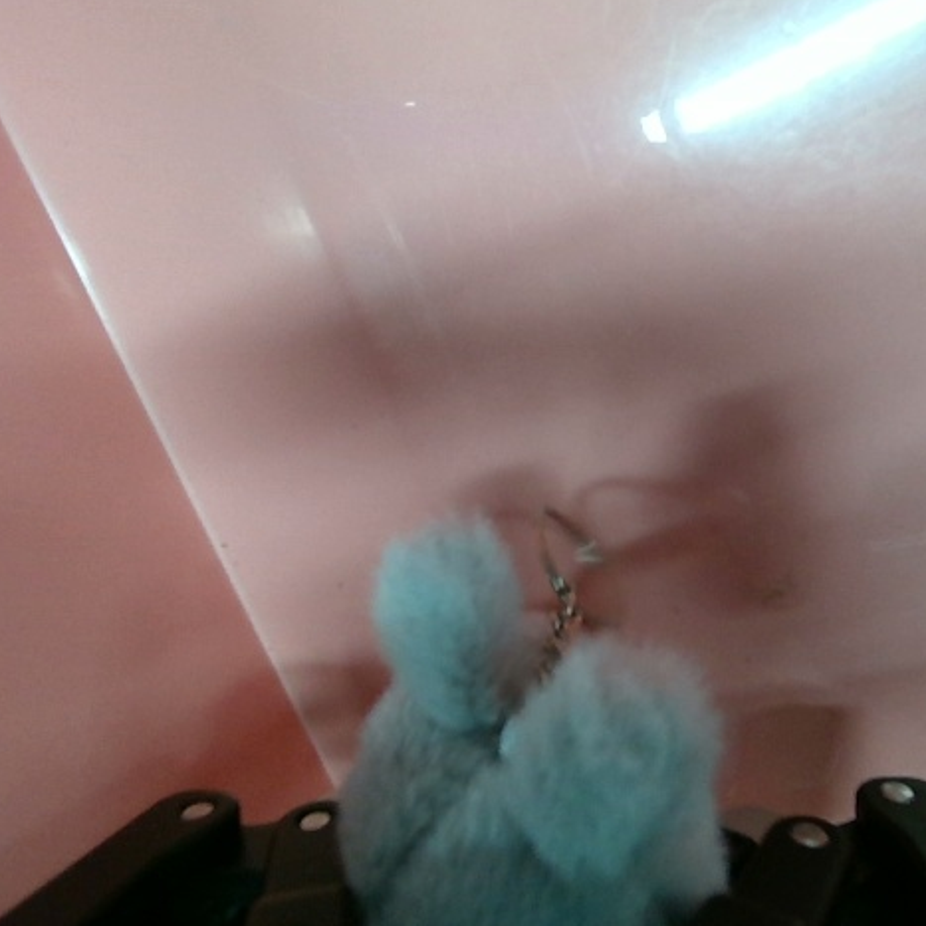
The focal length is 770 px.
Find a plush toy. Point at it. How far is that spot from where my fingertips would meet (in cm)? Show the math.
Where the fingertips would meet: pixel (525, 748), depth: about 16.4 cm
Plush toy: pixel (520, 804), depth: about 9.8 cm
Ahead = object depth - fingertip depth = 9.8 - 16.4 = -6.6 cm
Right of the fingertips: about 0.4 cm
Down from the fingertips: about -1.7 cm
Total distance = sqrt(ahead^2 + right^2 + down^2) = sqrt((-6.6)^2 + 0.4^2 + (-1.7)^2) = 6.8 cm
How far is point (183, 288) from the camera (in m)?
0.150
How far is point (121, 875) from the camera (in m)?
0.092
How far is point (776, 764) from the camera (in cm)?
16.4
